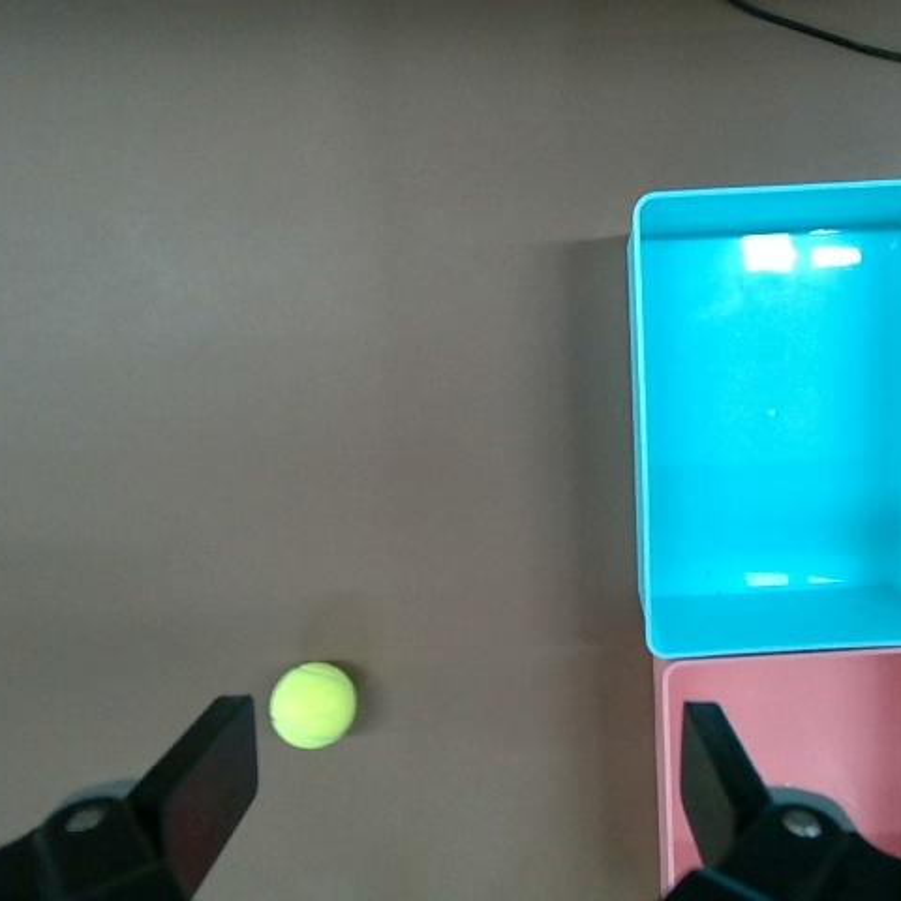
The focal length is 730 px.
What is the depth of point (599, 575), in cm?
60.6
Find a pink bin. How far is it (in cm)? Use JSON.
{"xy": [886, 733], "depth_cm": 61.2}
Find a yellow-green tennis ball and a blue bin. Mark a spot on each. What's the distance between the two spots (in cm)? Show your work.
Yellow-green tennis ball: pixel (312, 704), depth ≈ 56.5 cm
Blue bin: pixel (811, 320), depth ≈ 58.0 cm
Difference in the image plane ≈ 49.9 cm
Depth difference = 58.0 - 56.5 = 1.5 cm
Total distance = sqrt(difference in the image plane^2 + depth difference^2) = sqrt(49.9^2 + 1.5^2) = 49.9 cm
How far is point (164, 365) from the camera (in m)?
0.589
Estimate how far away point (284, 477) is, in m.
0.599
